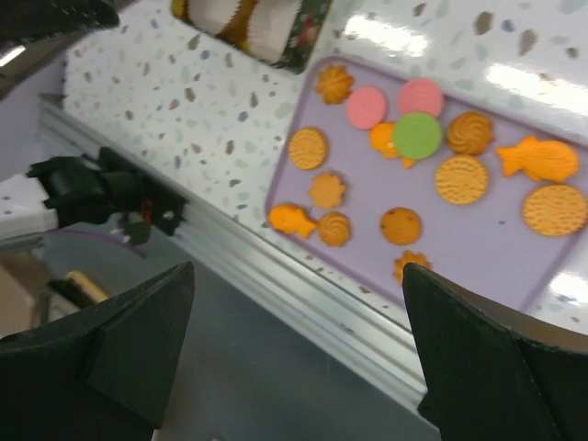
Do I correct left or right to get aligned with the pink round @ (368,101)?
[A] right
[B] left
A
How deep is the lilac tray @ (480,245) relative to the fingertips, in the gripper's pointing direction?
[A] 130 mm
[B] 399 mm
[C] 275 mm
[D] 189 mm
A
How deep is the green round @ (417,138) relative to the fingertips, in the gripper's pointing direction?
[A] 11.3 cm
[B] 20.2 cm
B
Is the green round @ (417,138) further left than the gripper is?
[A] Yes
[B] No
B
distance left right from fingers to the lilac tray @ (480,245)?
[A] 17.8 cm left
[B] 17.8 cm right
B
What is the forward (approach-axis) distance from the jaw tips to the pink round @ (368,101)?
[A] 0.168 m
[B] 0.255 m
B
